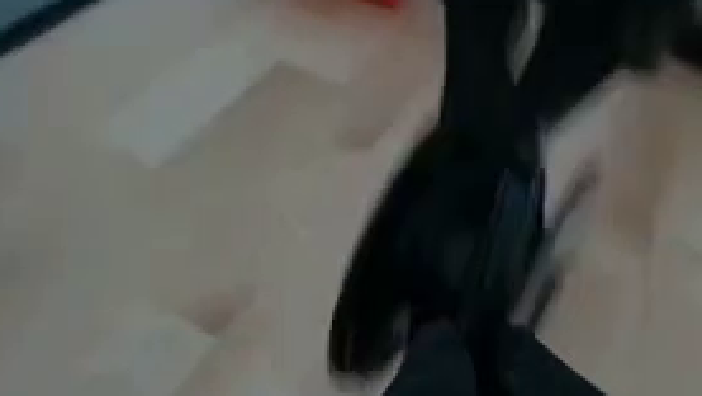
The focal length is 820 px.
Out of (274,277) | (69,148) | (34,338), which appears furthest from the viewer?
(69,148)

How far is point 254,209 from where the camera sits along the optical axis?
0.426 metres

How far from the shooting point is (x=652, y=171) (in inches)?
20.83

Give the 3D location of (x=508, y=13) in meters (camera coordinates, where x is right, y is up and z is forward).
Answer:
(0.039, 0.045, 0.201)

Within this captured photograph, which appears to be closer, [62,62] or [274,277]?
[274,277]

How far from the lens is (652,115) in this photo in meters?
0.580

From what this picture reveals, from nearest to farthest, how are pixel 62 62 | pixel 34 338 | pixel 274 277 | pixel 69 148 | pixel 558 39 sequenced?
pixel 558 39
pixel 34 338
pixel 274 277
pixel 69 148
pixel 62 62

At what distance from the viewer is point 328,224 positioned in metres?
0.429

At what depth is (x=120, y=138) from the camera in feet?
1.455

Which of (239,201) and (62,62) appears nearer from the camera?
(239,201)

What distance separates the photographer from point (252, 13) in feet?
1.840

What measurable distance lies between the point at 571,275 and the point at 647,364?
0.204 ft

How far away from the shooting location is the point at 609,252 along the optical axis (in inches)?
18.10

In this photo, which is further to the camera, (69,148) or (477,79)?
(69,148)

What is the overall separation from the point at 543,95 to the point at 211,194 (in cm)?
25.6

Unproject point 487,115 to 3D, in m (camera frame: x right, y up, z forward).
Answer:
(0.033, 0.020, 0.199)

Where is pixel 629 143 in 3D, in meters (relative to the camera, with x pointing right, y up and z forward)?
(0.188, 0.036, 0.546)

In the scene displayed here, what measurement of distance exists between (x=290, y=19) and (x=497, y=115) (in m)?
0.388

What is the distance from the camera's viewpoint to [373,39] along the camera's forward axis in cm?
57.3

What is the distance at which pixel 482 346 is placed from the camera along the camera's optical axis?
97mm

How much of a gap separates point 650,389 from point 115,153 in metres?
0.294

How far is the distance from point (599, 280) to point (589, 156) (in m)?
0.111

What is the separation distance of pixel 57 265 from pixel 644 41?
27.5 cm
